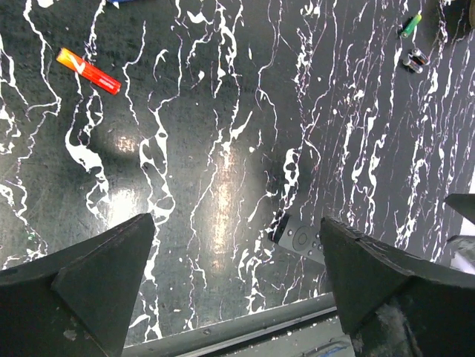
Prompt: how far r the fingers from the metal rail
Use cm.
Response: ~26.5 cm

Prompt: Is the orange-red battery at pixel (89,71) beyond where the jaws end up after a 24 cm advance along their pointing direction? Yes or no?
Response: No

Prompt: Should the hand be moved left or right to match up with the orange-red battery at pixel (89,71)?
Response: Left

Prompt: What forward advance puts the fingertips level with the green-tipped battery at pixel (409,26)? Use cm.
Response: ~36.1 cm

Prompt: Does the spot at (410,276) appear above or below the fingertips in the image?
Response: Below

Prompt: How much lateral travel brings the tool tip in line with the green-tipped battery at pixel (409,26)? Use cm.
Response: Right: 24.8 cm

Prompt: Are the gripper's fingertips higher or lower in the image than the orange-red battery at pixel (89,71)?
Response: Lower

